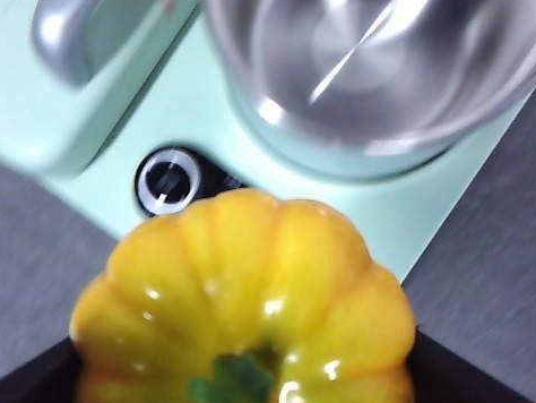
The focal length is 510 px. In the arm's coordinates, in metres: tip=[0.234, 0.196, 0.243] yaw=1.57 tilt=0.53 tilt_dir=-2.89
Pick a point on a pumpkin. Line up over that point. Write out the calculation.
Pumpkin: at (244, 346)
Going straight down, the gripper lands at: (246, 348)
Offset right in the image ≈ 0.003 m
Offset up in the image ≈ 0.003 m
Image right, in the arm's axes = (cos(yaw), sin(yaw)) = (cos(1.57), sin(1.57)) = (0.001, 1.000)
Image up, in the arm's axes = (-sin(yaw), cos(yaw)) = (-1.000, 0.001)
Move = offset right × image right + offset up × image up = 0.003 × (0.001, 1.000) + 0.003 × (-1.000, 0.001) = (-0.003, 0.003) m
New position = tip + move = (0.234, 0.196) + (-0.003, 0.003) = (0.231, 0.199) m
Distance to move = √((-0.003)² + 0.003²) = 0.004 m
Lined up before moving (within 0.02 m)? 0.004 < 0.02, so yes
